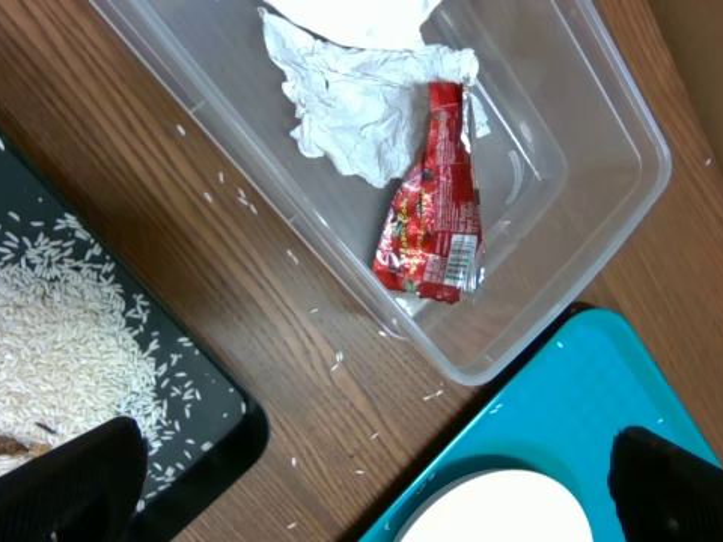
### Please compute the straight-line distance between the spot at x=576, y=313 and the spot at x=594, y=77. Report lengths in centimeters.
18.3 centimeters

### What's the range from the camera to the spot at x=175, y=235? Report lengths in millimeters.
290 millimeters

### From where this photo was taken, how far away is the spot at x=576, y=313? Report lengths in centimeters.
37.8 centimeters

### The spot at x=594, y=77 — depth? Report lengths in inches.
10.6 inches

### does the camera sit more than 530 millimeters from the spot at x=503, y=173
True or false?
false

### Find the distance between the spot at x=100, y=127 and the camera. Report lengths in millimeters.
273 millimeters

